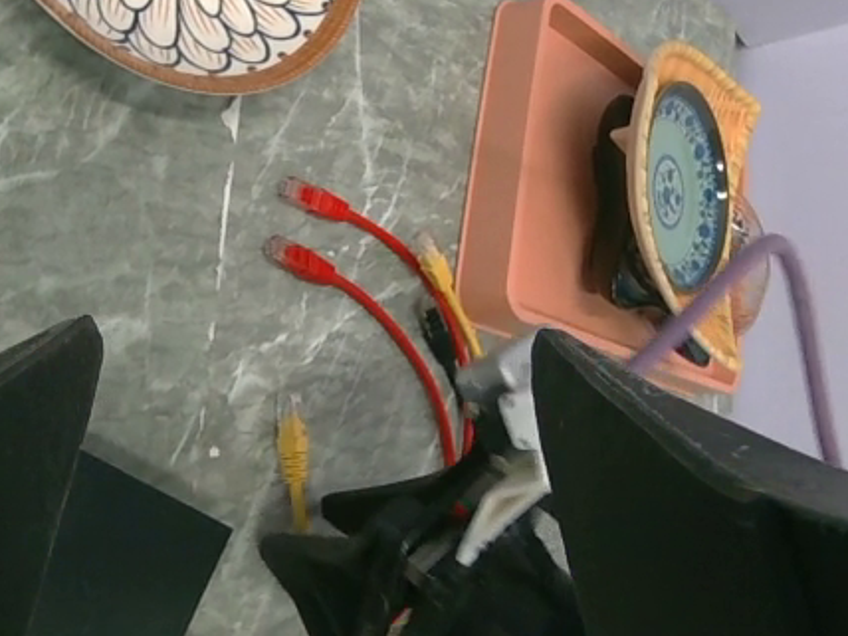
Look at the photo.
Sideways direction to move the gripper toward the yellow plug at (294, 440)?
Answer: Left
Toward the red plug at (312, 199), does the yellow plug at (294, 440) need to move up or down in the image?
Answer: Up
